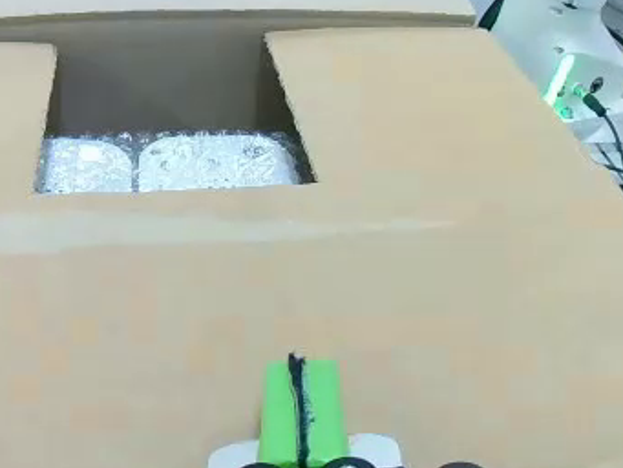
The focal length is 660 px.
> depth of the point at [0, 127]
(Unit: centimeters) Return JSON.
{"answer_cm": 22.8}
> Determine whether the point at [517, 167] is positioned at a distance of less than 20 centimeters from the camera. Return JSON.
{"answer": false}
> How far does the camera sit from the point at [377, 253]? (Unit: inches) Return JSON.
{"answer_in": 7.6}
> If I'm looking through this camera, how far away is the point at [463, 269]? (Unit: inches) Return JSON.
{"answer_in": 7.7}
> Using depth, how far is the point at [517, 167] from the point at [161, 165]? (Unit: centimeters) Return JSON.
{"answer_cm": 14.5}
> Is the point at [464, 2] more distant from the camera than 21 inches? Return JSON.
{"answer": false}
